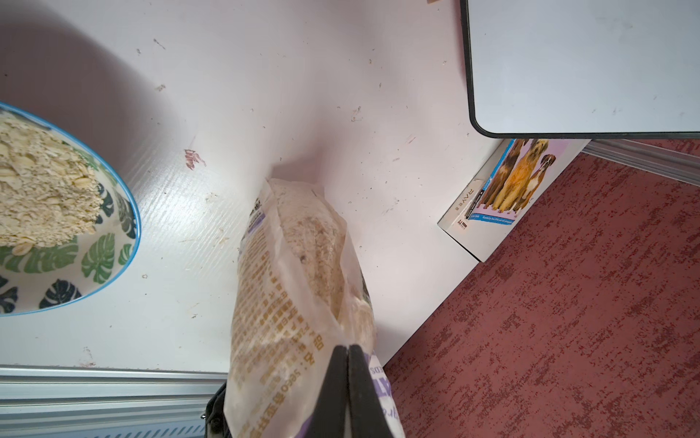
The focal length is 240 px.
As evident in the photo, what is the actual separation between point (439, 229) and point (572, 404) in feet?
1.264

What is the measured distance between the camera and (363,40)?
8.51 inches

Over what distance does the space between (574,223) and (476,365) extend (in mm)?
367

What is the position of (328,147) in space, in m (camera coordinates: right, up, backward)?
(-0.019, 0.067, -0.251)

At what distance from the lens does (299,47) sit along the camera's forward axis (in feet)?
0.645

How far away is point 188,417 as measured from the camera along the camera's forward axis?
0.351 meters

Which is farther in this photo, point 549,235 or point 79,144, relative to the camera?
point 549,235

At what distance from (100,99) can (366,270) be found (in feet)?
1.075

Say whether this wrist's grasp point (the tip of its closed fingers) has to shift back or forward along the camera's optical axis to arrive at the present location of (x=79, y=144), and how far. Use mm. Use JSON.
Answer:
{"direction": "forward", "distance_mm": 30}

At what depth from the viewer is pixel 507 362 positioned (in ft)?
1.692

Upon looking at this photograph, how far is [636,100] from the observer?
178 millimetres

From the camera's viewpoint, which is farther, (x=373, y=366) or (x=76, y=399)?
(x=76, y=399)

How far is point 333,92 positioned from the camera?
0.742 ft

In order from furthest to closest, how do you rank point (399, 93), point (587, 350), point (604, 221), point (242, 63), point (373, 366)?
point (604, 221)
point (587, 350)
point (399, 93)
point (242, 63)
point (373, 366)

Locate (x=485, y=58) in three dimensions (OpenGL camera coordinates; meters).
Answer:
(0.117, 0.125, -0.207)

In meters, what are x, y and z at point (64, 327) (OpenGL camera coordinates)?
(-0.251, -0.091, -0.218)

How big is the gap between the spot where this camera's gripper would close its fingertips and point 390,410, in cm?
4.6

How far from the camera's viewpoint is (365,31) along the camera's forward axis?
0.700ft

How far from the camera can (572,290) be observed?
0.499m

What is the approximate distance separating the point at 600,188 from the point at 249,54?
2.374ft

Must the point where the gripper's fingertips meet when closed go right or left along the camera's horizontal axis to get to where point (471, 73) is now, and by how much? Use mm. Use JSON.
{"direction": "right", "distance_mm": 112}

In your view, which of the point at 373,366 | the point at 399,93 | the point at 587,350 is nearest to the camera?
the point at 373,366

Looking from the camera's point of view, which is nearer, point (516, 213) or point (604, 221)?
point (516, 213)

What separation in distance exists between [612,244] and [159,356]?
0.781m

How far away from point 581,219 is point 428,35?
551 millimetres

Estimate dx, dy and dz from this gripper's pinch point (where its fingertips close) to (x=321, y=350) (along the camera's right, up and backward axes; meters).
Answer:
(-0.010, 0.002, -0.001)

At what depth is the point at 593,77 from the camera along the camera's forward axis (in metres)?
0.181
